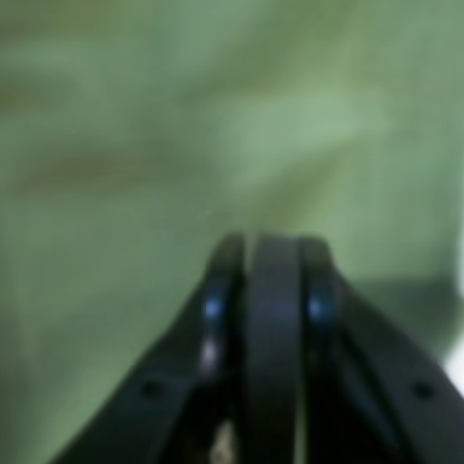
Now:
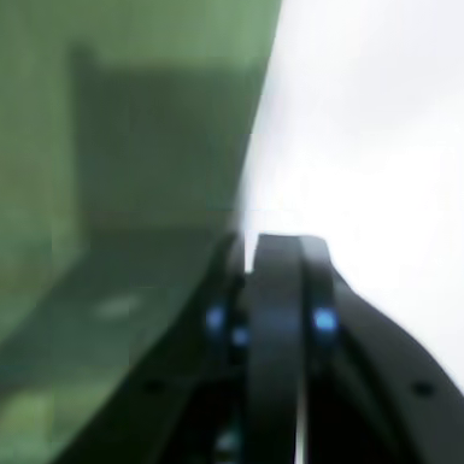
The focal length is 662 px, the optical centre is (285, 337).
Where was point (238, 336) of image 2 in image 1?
on the gripper
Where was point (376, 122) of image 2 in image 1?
out of view
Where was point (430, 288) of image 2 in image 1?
out of view
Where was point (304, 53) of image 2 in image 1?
out of view
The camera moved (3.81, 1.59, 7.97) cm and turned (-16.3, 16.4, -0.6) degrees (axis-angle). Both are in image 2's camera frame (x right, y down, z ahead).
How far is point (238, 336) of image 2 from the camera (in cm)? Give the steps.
Match in image 1: it moves with the camera, so can't triangulate
Estimated depth ≈ 9.2 cm
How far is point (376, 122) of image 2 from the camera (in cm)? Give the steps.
Match in image 1: out of view, so can't triangulate
Estimated depth ≈ 12.5 cm
